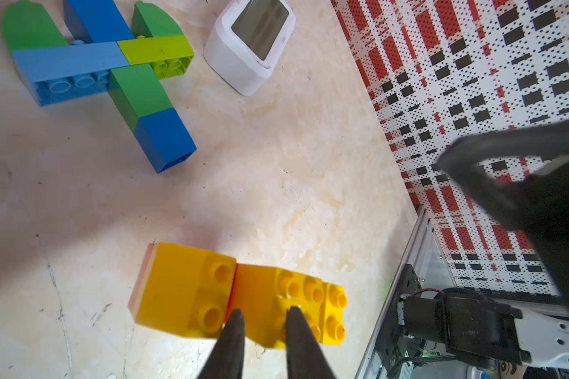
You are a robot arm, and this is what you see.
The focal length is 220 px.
Is the blue oblong lego brick located at column 48, row 63 left or right of the gripper, and by how much?
Answer:
left 14.3 centimeters
Is the gripper going to be short of the blue oblong lego brick located at column 48, row 63 even after moving 25 centimeters in the direction it points?
Answer:
no
In the wrist cam view, is the blue oblong lego brick located at column 48, row 63 up or down from where the gripper points, and by how much?
Answer:
up 9.5 centimeters
